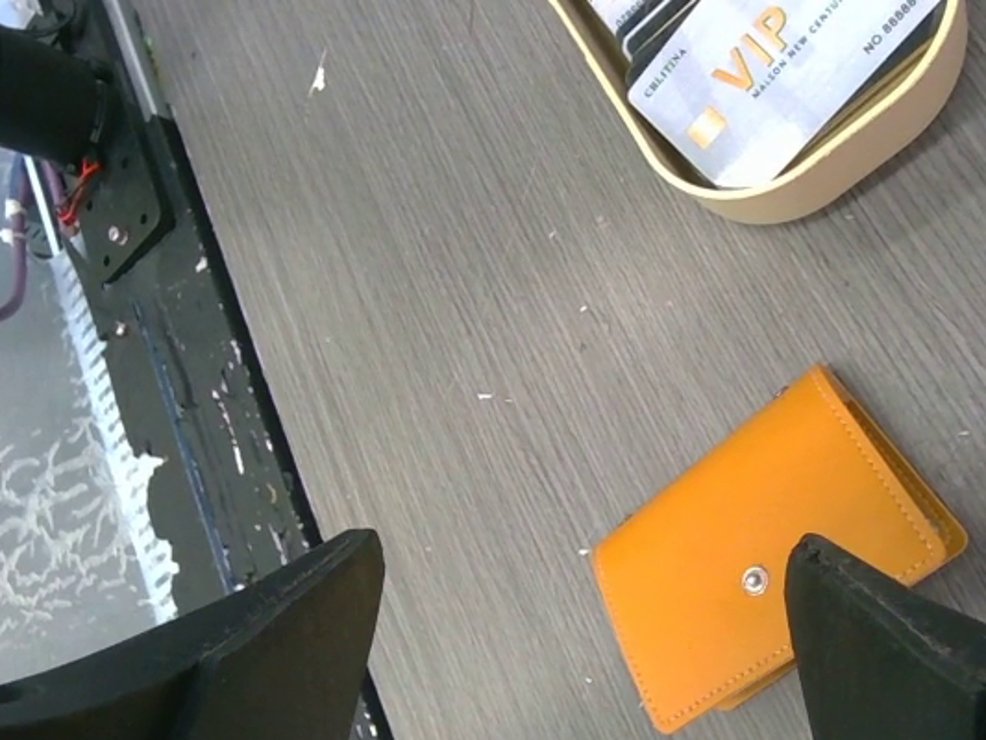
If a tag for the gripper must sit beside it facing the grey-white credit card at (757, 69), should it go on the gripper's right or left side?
Right
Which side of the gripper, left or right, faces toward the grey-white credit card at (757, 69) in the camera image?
Right
